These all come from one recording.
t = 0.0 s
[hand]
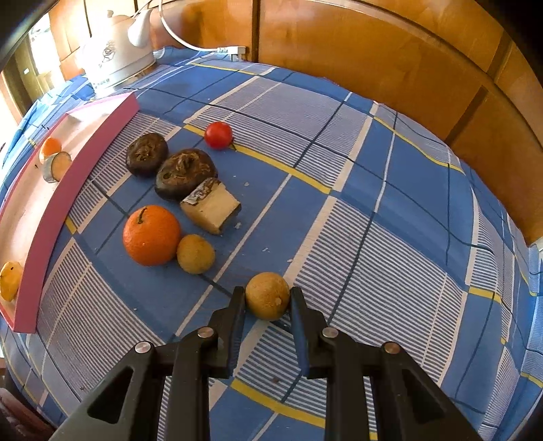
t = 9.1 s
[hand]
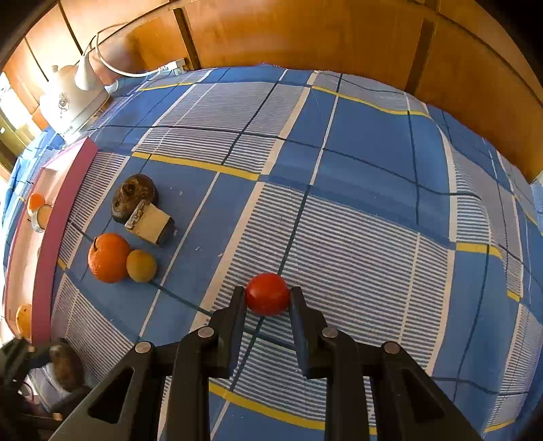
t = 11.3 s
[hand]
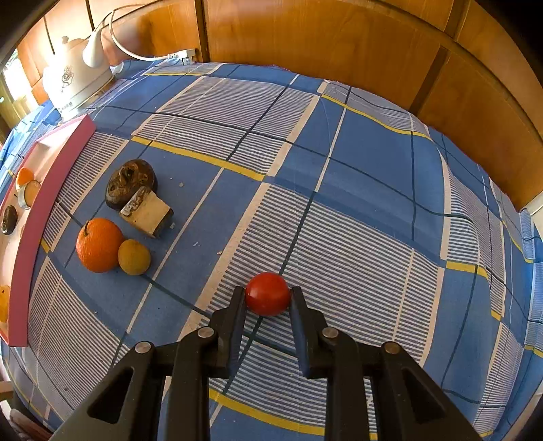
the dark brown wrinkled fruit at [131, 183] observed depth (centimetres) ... 13.3
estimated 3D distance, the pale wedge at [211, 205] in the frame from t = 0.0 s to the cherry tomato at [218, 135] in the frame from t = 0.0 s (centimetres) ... 8.1
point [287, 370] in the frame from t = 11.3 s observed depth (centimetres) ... 10.8
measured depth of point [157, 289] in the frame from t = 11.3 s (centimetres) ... 12.5
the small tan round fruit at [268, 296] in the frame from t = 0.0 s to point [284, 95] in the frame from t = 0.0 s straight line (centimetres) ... 24.3
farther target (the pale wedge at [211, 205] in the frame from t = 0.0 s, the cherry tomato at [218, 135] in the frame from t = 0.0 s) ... cherry tomato
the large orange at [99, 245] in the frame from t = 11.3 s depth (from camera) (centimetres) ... 10.4
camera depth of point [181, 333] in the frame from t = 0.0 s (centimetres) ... 11.3
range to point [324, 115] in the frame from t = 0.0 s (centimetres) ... 20.8
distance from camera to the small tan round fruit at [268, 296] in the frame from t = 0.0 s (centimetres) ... 10.8
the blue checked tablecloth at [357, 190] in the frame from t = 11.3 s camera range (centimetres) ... 16.0
